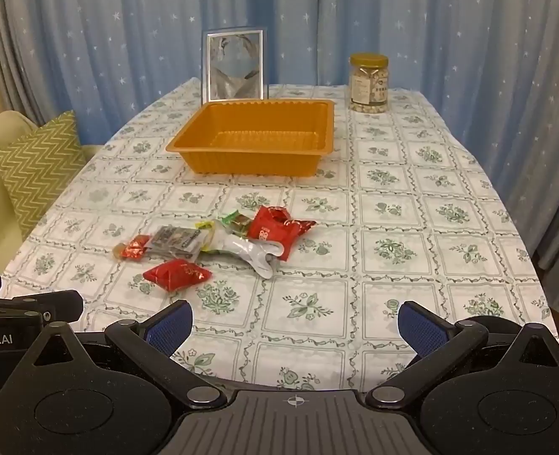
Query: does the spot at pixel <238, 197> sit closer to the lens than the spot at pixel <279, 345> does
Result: No.
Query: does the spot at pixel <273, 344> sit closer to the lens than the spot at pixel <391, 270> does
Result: Yes.
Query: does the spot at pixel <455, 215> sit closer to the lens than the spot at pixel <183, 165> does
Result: Yes.
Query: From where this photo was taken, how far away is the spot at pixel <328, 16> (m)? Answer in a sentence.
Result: The estimated depth of the spot at pixel <328, 16> from the camera is 0.790 m.
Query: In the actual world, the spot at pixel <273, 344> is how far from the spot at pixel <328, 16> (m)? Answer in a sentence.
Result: The straight-line distance between the spot at pixel <273, 344> and the spot at pixel <328, 16> is 0.909 m.
